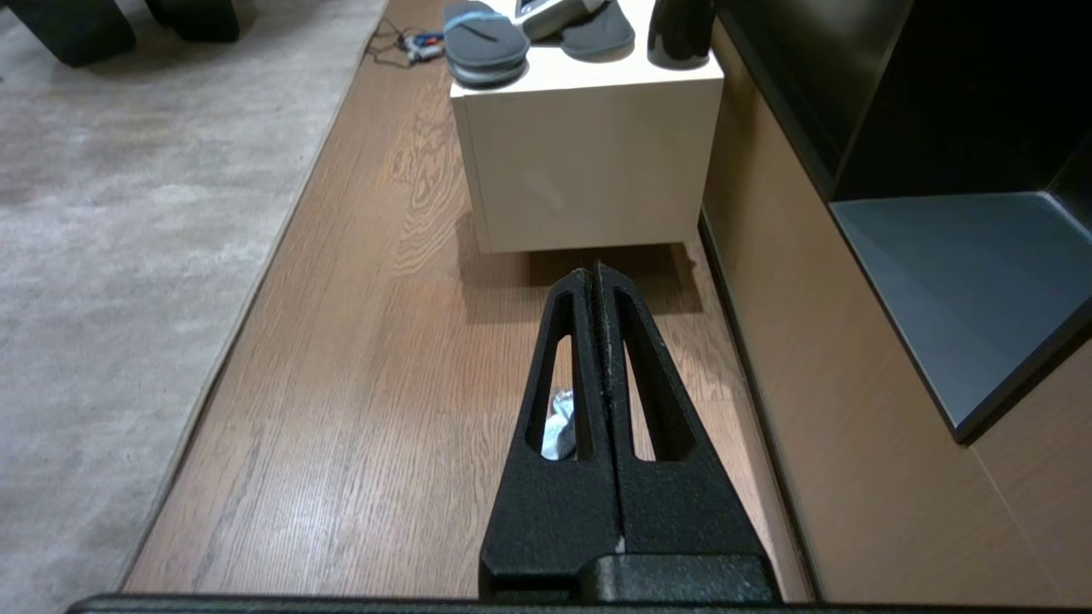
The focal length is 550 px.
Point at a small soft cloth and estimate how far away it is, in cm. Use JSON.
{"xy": [487, 43], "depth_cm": 78.6}
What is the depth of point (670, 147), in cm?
83.7
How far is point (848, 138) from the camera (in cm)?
58.9
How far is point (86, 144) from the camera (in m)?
1.516
